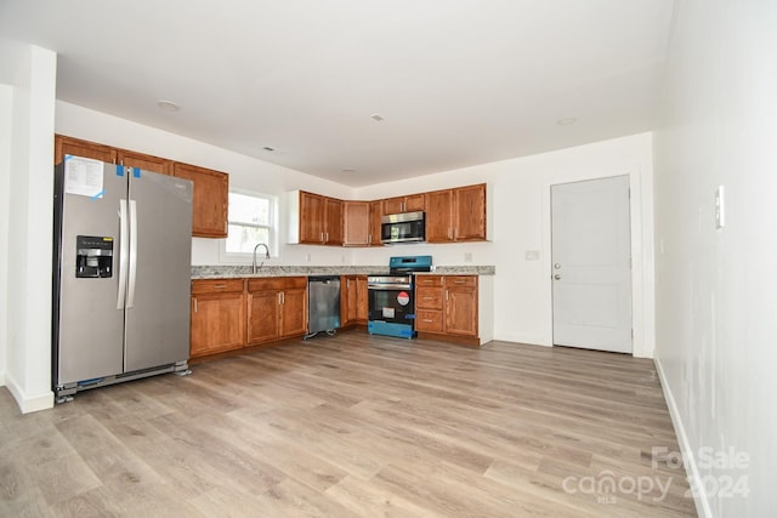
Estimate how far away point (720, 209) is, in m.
1.113
